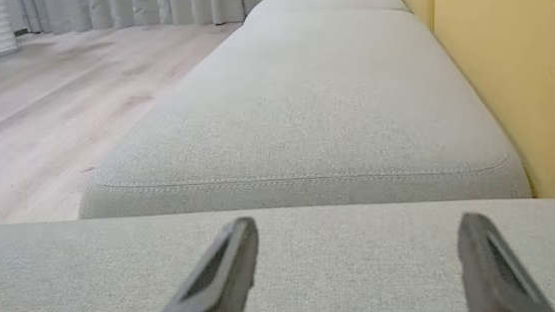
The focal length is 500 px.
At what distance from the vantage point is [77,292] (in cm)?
34.4

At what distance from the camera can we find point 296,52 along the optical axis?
3.163 feet

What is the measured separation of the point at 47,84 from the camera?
2.497 metres

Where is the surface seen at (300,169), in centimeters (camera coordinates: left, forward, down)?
(-2.7, 57.6, 1.6)

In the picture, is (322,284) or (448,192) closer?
(322,284)

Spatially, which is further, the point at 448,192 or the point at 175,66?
the point at 175,66

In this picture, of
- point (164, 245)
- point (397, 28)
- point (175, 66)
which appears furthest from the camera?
point (175, 66)

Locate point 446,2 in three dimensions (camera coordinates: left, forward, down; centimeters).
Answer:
(-43.1, 124.9, -39.3)

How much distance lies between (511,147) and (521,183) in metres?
0.057

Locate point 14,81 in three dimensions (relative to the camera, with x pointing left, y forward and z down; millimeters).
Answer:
(1245, 2592, -352)

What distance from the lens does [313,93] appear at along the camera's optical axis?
0.731m

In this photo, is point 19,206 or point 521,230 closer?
point 521,230

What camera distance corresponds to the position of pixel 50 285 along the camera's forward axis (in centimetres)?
35.6

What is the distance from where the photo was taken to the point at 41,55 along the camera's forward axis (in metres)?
3.100

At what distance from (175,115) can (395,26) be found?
67.6 centimetres

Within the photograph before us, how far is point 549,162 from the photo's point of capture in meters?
0.546

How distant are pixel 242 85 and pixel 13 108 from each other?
1.684 meters

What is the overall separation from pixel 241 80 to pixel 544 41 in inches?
18.14

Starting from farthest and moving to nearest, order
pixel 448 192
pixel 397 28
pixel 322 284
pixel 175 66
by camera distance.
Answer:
pixel 175 66, pixel 397 28, pixel 448 192, pixel 322 284

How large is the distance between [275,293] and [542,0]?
490mm

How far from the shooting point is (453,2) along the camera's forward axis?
3.720 ft

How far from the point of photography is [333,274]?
0.329 metres

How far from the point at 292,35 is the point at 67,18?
3.170 metres
